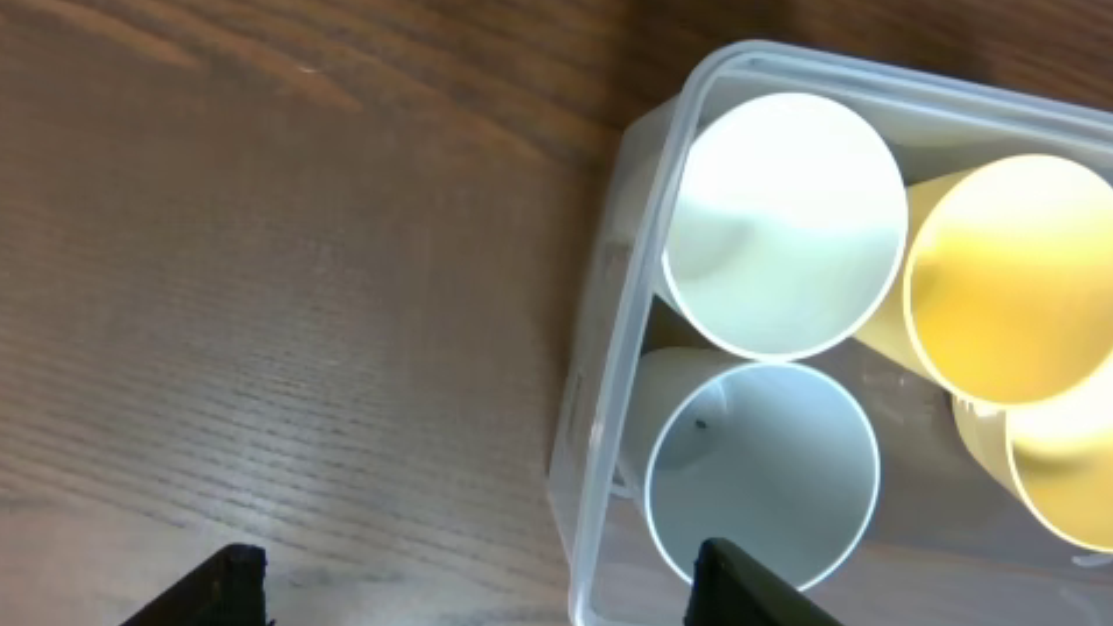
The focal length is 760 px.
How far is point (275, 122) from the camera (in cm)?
29.0
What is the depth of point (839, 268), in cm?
24.0
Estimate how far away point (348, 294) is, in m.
0.30
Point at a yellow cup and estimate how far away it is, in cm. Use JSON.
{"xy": [1002, 315], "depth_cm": 25.5}
